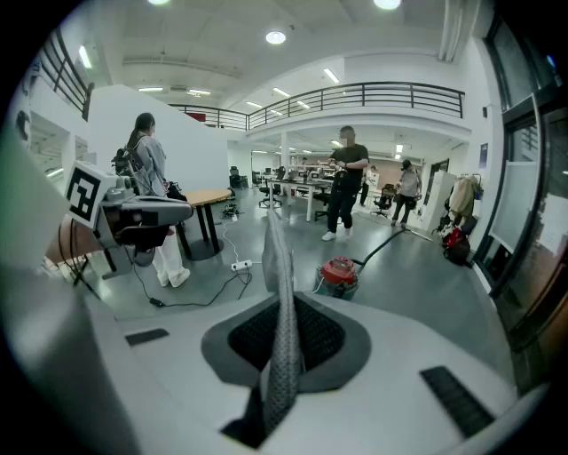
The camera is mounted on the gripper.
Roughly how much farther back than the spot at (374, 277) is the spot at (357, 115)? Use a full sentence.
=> The distance from the camera to the spot at (357, 115) exceeds that to the spot at (374, 277) by 143 cm.
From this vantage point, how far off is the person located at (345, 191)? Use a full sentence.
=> From the lens, the person located at (345, 191) is about 172 cm away.
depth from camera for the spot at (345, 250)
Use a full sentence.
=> From the lens, the spot at (345, 250) is about 182 cm away.
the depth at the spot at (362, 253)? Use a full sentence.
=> Relative to the camera, the spot at (362, 253) sits at a depth of 174 cm.
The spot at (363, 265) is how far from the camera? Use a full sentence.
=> In this image, the depth of the spot at (363, 265) is roughly 149 cm.
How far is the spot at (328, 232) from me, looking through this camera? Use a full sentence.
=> The spot at (328, 232) appears at a camera distance of 210 cm.
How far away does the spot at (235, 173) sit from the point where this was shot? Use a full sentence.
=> The distance from the camera to the spot at (235, 173) is 649 cm.
